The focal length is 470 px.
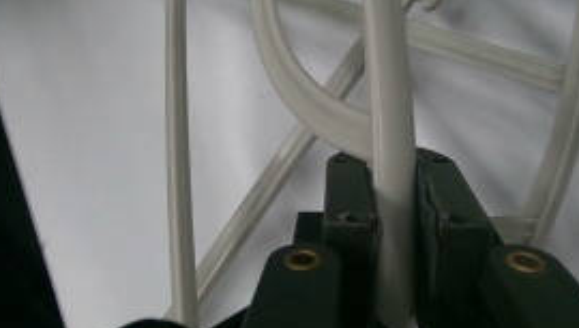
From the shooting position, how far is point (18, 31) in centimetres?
30.9

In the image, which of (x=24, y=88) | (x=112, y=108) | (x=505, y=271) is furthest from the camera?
(x=24, y=88)

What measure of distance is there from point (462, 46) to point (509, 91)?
0.092ft

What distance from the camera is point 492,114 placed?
0.18 meters

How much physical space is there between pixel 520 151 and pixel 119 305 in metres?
0.18

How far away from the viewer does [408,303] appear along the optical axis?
81 mm

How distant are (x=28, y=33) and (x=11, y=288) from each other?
0.16 m

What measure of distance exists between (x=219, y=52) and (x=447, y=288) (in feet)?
0.64

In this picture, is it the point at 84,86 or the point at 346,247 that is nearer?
the point at 346,247

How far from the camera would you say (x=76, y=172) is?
251mm

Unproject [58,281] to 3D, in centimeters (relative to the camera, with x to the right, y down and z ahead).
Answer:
(-10.7, 5.5, 23.2)

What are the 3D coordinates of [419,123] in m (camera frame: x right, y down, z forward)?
(0.054, -0.017, 0.189)

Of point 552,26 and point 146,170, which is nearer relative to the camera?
point 552,26

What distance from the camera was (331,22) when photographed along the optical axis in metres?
0.22

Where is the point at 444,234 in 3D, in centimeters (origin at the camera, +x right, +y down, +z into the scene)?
(2.4, 1.1, 6.9)

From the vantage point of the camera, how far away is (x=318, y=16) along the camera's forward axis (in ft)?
0.74

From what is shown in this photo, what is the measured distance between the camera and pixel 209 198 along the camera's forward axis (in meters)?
0.21

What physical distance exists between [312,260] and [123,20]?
0.815 ft

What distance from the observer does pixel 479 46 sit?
0.17 meters

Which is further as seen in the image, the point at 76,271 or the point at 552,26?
the point at 76,271

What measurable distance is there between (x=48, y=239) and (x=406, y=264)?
21.4 cm

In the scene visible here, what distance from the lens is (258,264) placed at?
196mm

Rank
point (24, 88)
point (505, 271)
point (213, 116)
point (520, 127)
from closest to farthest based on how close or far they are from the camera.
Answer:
point (505, 271)
point (520, 127)
point (213, 116)
point (24, 88)
